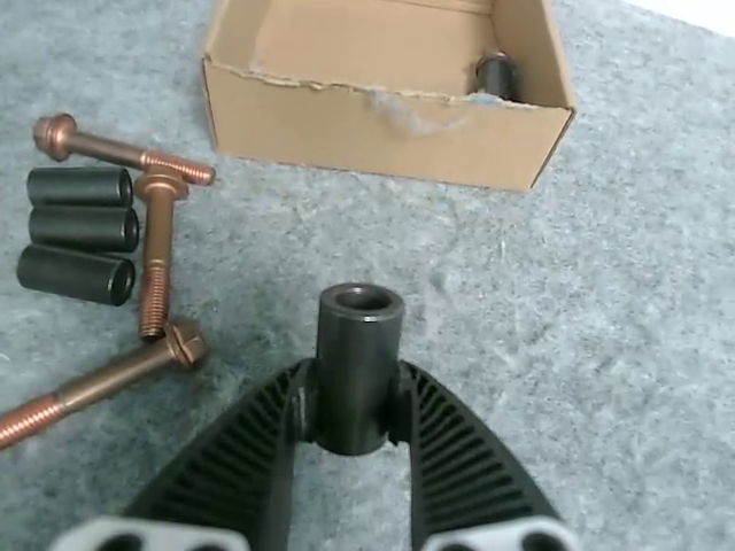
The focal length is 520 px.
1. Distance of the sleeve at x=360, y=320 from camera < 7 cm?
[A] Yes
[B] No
B
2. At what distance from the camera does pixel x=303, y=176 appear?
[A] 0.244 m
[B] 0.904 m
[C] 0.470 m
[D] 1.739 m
A
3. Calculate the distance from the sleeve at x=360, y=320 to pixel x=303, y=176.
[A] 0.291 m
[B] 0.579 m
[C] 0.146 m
C
